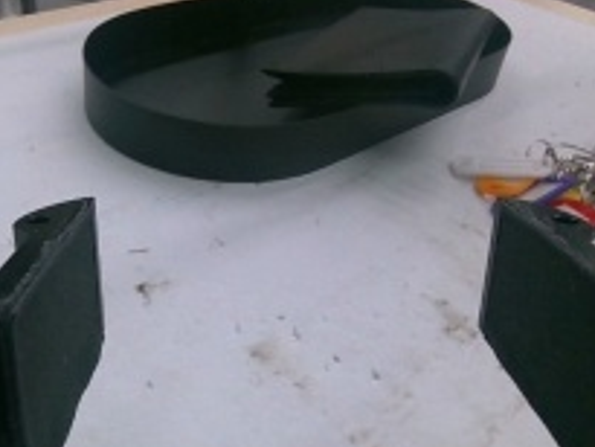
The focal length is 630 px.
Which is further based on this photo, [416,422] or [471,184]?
[471,184]

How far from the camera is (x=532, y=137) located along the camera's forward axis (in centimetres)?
37.0

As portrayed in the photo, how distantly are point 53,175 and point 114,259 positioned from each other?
0.065 metres

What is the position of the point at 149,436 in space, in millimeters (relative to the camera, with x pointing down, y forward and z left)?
(62, 179, 43)

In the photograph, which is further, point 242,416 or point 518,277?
point 242,416

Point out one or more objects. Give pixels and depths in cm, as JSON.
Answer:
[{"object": "tray", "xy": [204, 134], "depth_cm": 27.3}]

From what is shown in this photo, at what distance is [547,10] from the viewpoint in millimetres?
576

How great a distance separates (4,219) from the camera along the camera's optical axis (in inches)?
9.65

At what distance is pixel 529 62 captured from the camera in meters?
0.465

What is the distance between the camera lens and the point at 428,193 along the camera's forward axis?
307 mm

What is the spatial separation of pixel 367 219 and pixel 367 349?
7.7cm

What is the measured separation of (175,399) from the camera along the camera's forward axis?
19.1 cm

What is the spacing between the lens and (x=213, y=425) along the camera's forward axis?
0.185m

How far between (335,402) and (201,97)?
0.680 feet

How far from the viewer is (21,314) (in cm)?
7.2

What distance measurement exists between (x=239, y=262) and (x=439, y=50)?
0.158m

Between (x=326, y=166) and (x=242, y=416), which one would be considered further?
(x=326, y=166)

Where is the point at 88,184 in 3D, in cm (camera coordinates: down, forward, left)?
(-1.7, 27.3, 9.3)
